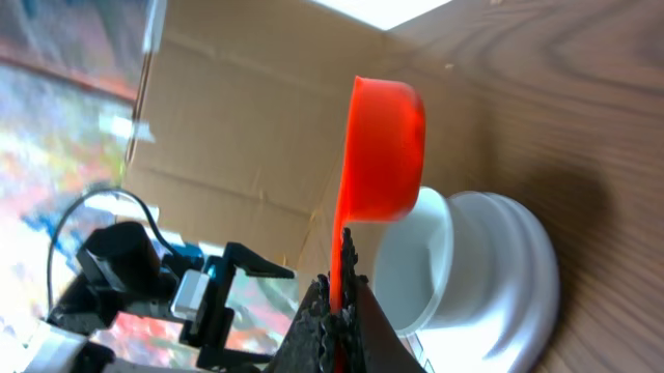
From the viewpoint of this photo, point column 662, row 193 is 19.0 cm away.
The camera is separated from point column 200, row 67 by 95.4 cm.
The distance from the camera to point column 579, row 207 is 23.4 cm.
